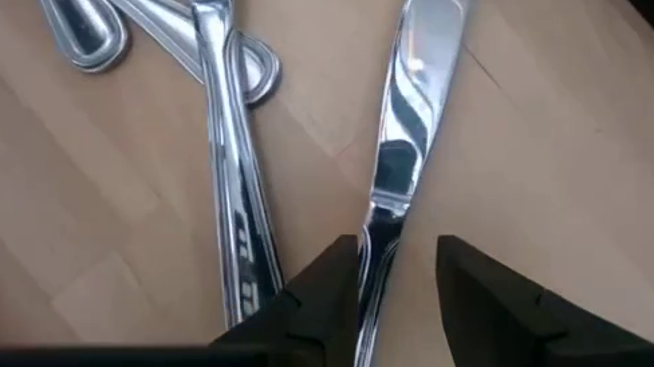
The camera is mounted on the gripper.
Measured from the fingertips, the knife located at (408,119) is 4.4 cm away.
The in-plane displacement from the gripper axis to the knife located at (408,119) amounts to 0.5 cm right and 2.8 cm up.
